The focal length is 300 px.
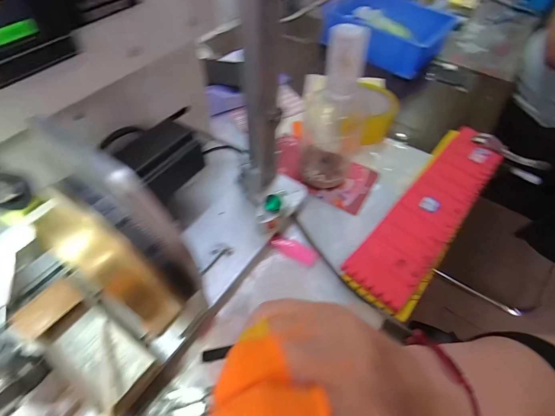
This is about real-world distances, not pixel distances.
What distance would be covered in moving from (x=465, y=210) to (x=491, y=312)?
767 mm

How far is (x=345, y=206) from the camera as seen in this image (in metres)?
0.420

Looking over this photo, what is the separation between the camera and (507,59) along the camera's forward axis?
64.9cm

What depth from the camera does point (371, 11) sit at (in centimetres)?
67.9

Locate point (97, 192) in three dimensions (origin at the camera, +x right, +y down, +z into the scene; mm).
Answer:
(-100, -9, 167)

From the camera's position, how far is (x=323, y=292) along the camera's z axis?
0.343 metres

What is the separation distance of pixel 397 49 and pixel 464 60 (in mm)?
249

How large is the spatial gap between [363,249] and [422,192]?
0.128 meters

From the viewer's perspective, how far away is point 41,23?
191 millimetres

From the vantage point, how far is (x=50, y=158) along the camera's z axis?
19.6 centimetres

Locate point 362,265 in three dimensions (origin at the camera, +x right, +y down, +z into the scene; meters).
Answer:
(0.097, 0.065, 0.345)

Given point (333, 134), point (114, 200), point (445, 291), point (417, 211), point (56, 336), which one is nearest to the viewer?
point (114, 200)

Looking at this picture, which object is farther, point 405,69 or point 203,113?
point 405,69

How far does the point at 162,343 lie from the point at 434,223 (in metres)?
0.340

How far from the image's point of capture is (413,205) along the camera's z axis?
1.296 feet

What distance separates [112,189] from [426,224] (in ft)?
1.145

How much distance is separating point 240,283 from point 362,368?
260 millimetres

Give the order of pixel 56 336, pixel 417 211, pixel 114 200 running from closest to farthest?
pixel 114 200
pixel 56 336
pixel 417 211

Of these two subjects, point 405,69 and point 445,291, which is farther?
point 445,291

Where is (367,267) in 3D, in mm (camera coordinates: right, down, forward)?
(102, 67, 342)

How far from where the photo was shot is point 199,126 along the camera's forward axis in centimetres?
40.7

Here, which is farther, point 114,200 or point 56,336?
point 56,336

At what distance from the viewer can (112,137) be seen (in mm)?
298
